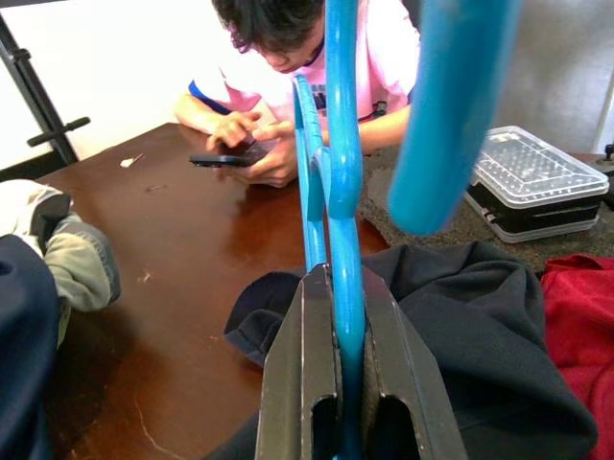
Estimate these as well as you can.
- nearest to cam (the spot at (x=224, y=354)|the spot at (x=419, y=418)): the spot at (x=419, y=418)
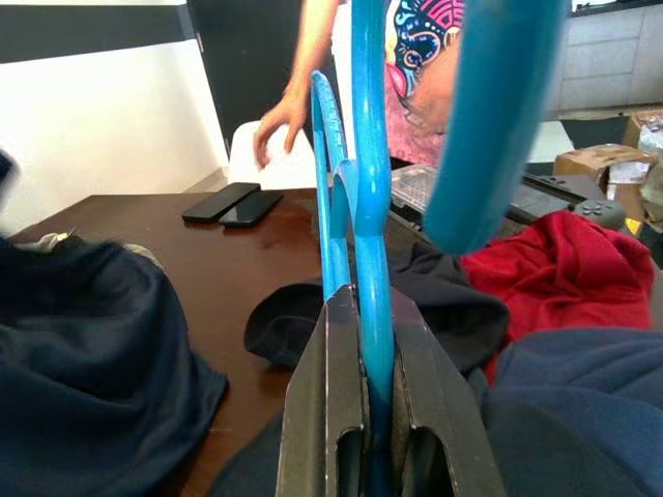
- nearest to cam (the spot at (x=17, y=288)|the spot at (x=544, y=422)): the spot at (x=544, y=422)
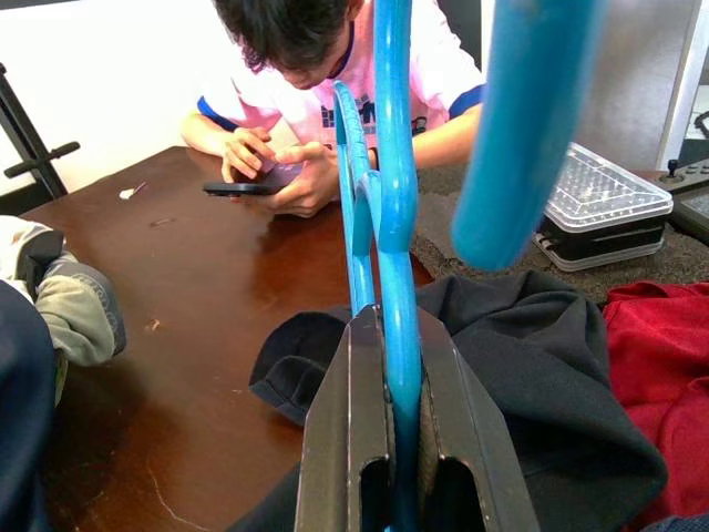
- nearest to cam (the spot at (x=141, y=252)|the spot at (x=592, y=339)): the spot at (x=592, y=339)
